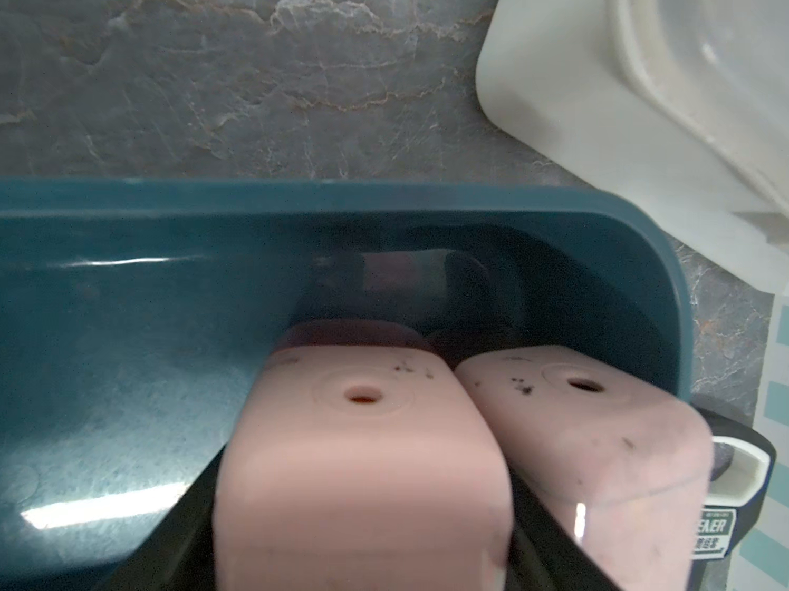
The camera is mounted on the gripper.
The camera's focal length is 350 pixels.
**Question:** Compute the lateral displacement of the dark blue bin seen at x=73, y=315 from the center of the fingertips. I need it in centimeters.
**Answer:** 9 to the left

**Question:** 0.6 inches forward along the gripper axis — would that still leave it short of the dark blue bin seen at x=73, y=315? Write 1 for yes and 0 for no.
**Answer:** 1

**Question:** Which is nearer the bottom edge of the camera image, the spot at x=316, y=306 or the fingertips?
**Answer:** the fingertips

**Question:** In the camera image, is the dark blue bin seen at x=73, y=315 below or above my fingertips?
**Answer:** above

